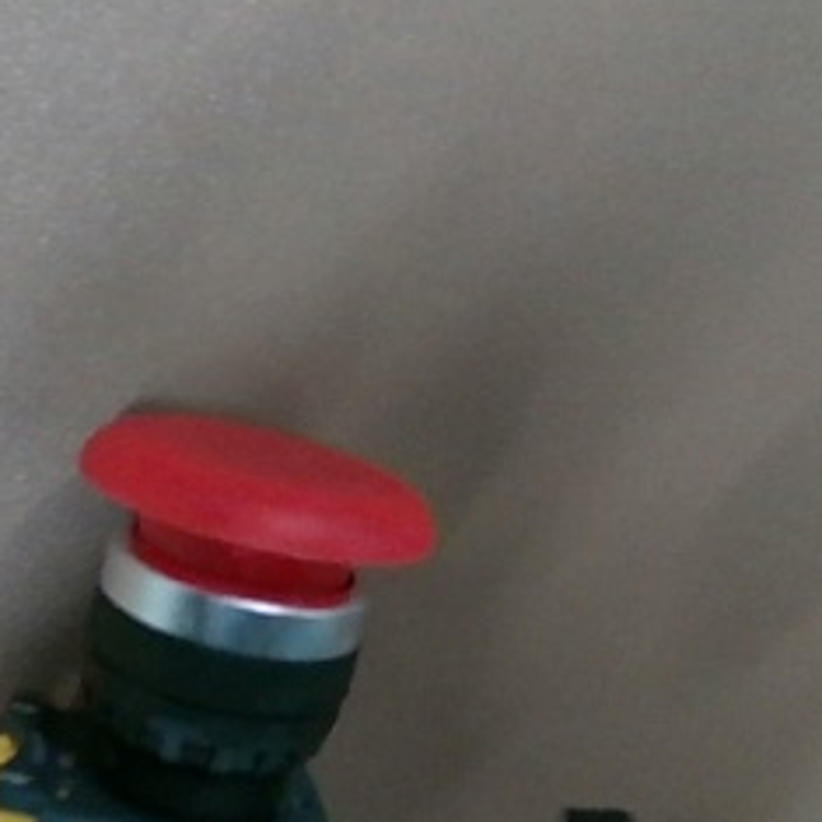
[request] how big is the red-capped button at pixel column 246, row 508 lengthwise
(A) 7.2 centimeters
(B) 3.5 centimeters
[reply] B
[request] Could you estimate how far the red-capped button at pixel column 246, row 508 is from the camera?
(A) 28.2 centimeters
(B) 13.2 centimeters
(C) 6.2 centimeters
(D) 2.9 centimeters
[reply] B
